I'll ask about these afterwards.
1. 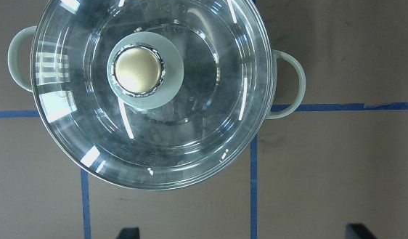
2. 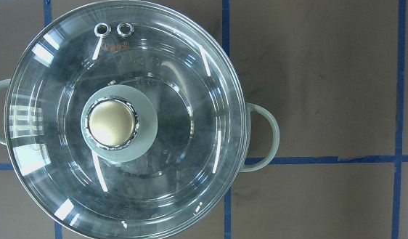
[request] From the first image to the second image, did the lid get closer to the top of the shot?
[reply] no
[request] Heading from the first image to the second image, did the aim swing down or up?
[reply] up
